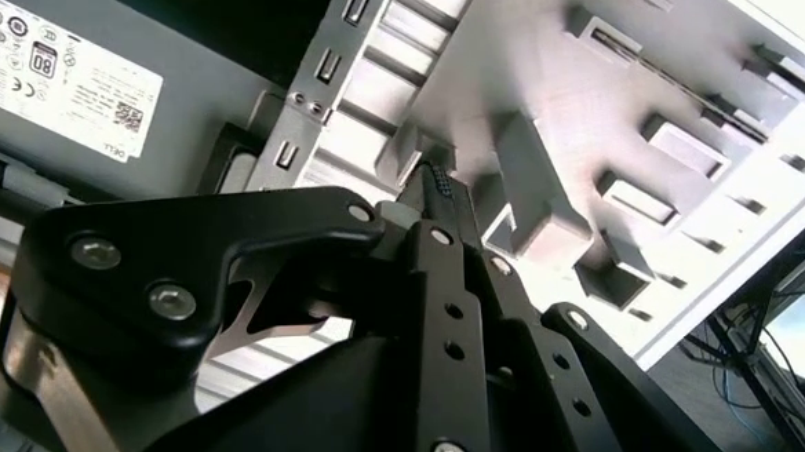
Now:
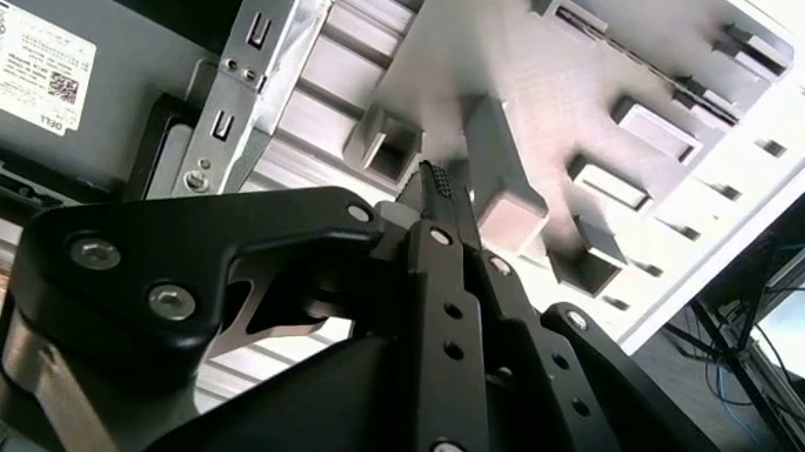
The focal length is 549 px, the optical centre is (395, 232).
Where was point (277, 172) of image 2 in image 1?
hidden
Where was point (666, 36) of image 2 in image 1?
[697, 56]
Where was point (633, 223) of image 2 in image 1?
[659, 237]
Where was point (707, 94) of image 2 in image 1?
[738, 113]
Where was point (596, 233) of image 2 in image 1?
[623, 247]
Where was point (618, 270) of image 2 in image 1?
[645, 284]
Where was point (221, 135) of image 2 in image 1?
[284, 164]
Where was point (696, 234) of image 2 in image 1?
[721, 248]
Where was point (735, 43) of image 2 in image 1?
[765, 63]
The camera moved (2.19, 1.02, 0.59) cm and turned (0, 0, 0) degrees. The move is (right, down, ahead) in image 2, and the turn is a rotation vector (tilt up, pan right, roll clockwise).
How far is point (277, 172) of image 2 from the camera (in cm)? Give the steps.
In image 1: hidden, so can't triangulate
Estimated depth ≈ 39.6 cm
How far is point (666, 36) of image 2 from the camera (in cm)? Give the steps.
In image 1: (697, 56)
Lens distortion: small
Without the rotation = (697, 56) rotated by (0, 0, 0) degrees = (697, 56)
Disparity in x = 697 - 666 = 31 px
Pixels from centre = 697 - 395 = 302 px
Depth = (focal length · move right - pixels from centre · move ahead) / disparity = (549 · 2.19 - 302 · 0.59) / 31 = (1202.31 - 178.18) / 31 = 1024.13 / 31 = 33.0 cm
